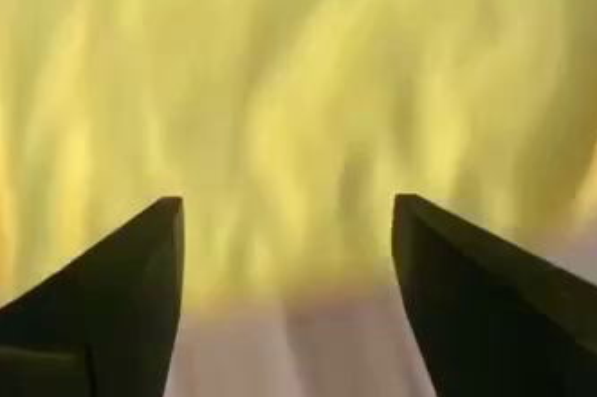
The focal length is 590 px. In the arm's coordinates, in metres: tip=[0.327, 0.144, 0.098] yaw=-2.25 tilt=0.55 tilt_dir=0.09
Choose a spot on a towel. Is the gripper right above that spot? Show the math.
Towel: at (284, 65)
Going straight down, the gripper lands at: (384, 185)
Gap right in the picture ≈ -0.035 m
Gap up in the picture ≈ 0.042 m
Picture right, in the arm's axes = (cos(yaw), sin(yaw)) = (cos(-2.25), sin(-2.25)) = (-0.628, -0.778)
Picture up, in the arm's axes = (-sin(yaw), cos(yaw)) = (0.778, -0.628)
Move = gap right × picture right + gap up × picture up = -0.035 × (-0.628, -0.778) + 0.042 × (0.778, -0.628) = (0.055, 0.001) m
Goal = tip + move = (0.327, 0.144) + (0.055, 0.001) = (0.382, 0.145) m
Distance to move = √(0.055² + 0.001²) = 0.055 m
Lined up (within 0.02 m)? 0.055 ≥ 0.02, so no
